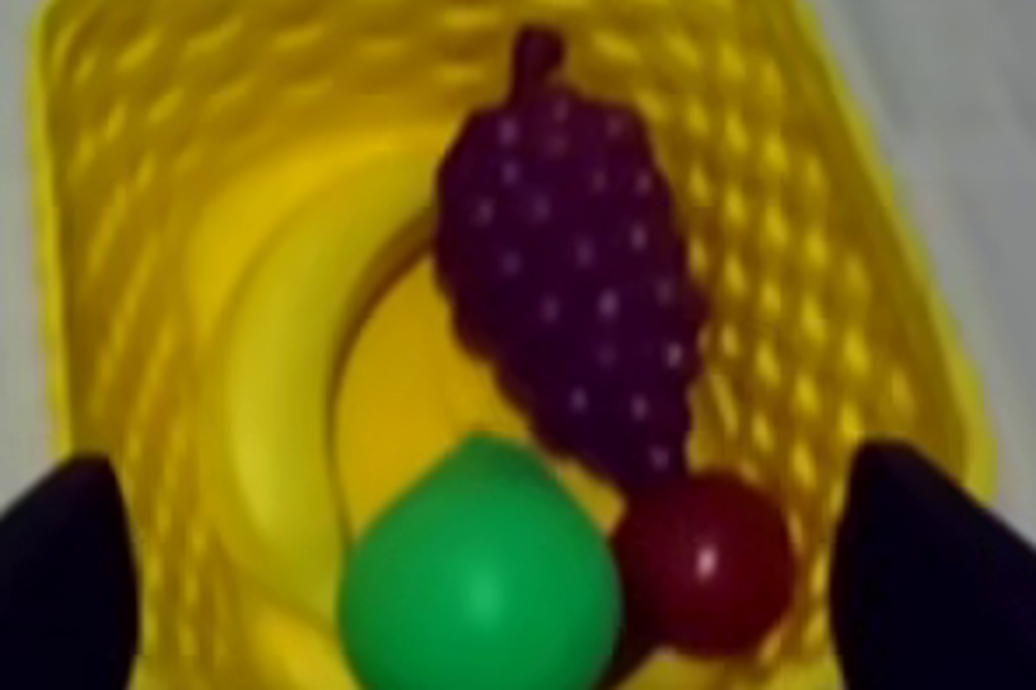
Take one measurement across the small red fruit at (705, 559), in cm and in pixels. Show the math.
Physical size ≈ 4.4 cm
Opposite edges: (688, 476), (726, 658)
Size in the image = √((726 - 688)² + (658 - 476)²) = 186 px
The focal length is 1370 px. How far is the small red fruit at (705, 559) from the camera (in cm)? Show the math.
Depth = focal length × physical size / size in the image = 1370 × 4.4 / 186 = 32.4 cm
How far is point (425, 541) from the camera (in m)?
0.278
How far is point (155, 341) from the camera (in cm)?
30.8
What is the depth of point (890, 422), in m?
0.293
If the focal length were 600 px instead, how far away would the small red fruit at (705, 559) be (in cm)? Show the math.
Depth = focal length × physical size / size in the image = 600 × 4.4 / 186 = 14.2 cm
